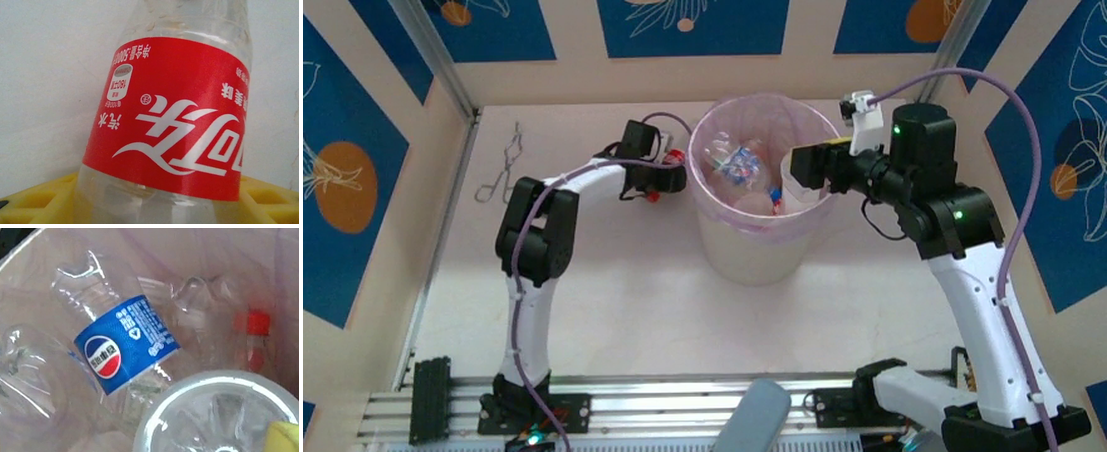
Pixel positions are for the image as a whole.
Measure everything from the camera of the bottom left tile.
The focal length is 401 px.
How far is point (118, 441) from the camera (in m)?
0.239
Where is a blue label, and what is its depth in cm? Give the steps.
Location: (126, 344)
Opposite edges: (90, 366), (160, 319)
Size in the image = √((160 − 90)² + (366 − 319)²) = 84 px
True size ≈ 5.3 cm
Depth = focal length × true size / size in the image = 401 × 5.3 / 84 = 25.3 cm
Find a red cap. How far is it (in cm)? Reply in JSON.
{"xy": [256, 325], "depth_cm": 33.0}
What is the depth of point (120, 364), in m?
0.239
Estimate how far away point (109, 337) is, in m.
0.240
